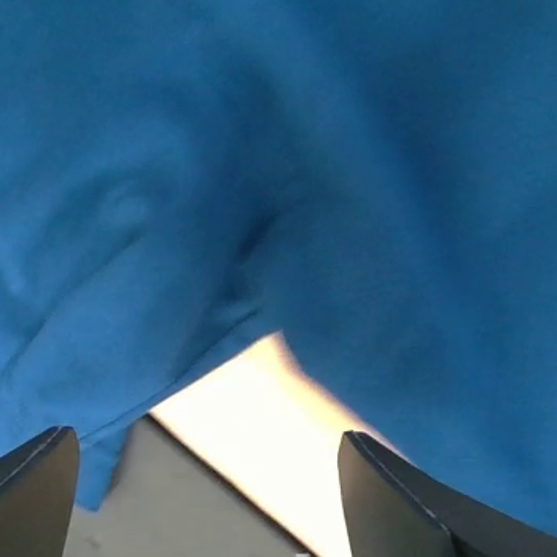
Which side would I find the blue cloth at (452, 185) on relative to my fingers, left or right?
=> right
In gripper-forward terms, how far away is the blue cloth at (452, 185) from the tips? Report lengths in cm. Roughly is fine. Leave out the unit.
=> 5
